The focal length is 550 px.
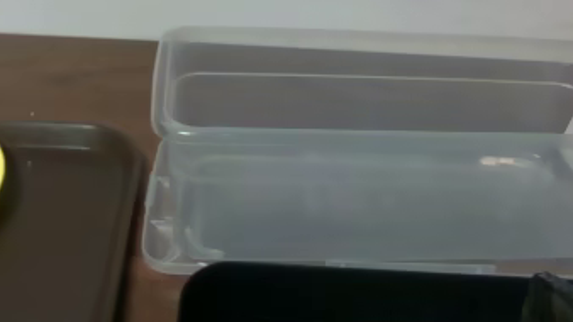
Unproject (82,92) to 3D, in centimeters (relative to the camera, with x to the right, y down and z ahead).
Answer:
(-18.5, -6.2, 48.1)

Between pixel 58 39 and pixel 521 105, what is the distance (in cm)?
45.5

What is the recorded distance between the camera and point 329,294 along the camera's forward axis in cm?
28.8

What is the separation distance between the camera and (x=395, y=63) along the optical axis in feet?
1.33

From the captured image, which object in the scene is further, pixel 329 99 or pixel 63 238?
pixel 329 99

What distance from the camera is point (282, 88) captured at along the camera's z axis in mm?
406

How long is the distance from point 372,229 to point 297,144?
87 mm

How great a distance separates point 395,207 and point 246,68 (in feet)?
0.46

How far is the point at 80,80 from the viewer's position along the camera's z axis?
1.637 ft

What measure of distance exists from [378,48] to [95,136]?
222 mm

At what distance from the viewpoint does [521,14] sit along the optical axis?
61.9 cm

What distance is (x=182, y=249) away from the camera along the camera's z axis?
33.4 cm

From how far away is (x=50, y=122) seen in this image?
1.358ft

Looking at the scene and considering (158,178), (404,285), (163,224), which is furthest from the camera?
(158,178)

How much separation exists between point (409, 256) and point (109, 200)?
0.645 ft

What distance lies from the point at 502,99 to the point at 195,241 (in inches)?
10.29

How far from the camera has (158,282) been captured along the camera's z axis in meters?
0.31

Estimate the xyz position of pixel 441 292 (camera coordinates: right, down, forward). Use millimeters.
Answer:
(78, 66, 292)

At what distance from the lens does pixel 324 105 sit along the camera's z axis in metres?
0.42

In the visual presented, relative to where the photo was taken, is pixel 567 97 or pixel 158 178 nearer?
pixel 158 178

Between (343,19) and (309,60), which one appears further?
(343,19)

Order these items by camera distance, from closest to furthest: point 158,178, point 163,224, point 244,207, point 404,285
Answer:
1. point 404,285
2. point 244,207
3. point 163,224
4. point 158,178

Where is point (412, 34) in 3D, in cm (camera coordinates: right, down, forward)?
(14.0, -14.2, 62.0)
